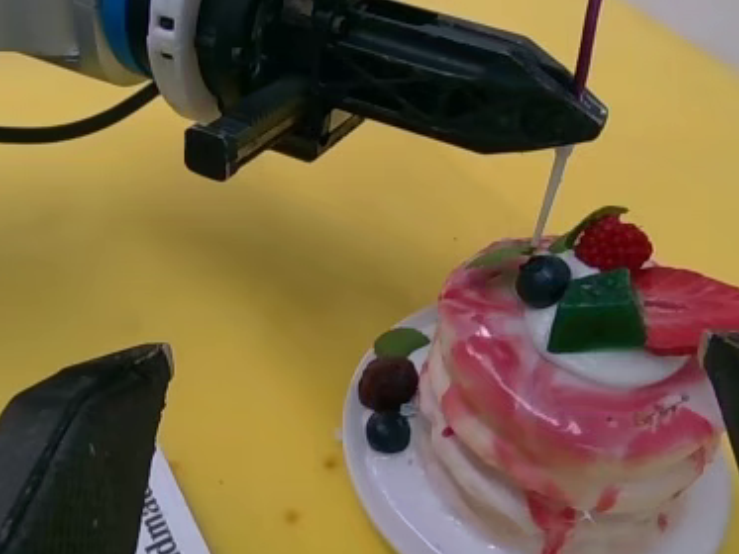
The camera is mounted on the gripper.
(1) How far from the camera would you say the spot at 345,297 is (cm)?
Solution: Its depth is about 29.8 centimeters.
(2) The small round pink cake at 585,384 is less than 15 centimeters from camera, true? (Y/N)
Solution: N.
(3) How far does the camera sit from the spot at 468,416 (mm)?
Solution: Its depth is about 209 millimeters.
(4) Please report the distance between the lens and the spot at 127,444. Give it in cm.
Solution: I'd say 8.6 centimeters.
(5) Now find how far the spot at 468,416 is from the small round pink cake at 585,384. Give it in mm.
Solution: That's roughly 33 millimeters.
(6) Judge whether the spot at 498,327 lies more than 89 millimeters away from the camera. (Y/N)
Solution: Y.
